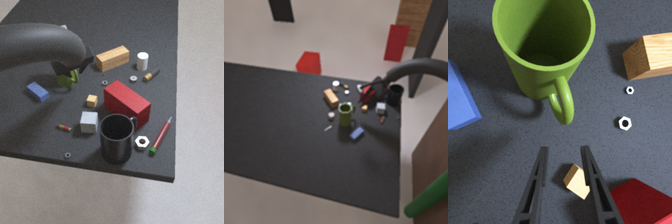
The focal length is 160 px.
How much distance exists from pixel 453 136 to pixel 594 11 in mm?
255

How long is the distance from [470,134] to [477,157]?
30mm

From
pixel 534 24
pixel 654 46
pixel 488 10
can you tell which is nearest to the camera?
pixel 534 24

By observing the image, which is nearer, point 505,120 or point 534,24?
point 534,24

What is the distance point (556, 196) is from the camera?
0.202 metres

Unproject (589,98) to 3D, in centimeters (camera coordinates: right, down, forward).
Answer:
(4.1, -1.8, 22.0)

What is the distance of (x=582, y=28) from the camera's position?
0.403 feet

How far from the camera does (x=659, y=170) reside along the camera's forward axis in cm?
22.4

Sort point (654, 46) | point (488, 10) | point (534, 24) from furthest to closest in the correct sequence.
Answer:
point (488, 10) → point (654, 46) → point (534, 24)

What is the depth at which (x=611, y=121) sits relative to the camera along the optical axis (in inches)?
8.71

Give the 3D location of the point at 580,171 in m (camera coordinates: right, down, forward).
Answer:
(0.024, 0.069, 0.184)

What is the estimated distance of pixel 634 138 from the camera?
8.81 inches

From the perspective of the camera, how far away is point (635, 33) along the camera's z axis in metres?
0.239

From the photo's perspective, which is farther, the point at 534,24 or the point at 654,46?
the point at 654,46

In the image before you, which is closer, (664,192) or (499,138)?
(499,138)

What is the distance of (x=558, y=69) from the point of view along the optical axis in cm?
10.0

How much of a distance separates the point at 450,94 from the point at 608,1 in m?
0.251

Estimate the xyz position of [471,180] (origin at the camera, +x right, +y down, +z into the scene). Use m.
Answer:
(-0.105, 0.082, 0.190)

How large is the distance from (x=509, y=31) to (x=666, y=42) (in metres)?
0.182

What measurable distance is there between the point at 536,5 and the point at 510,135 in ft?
0.471

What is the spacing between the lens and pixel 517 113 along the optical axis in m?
0.205

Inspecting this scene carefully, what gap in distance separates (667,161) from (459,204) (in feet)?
0.910

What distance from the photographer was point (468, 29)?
0.675 ft
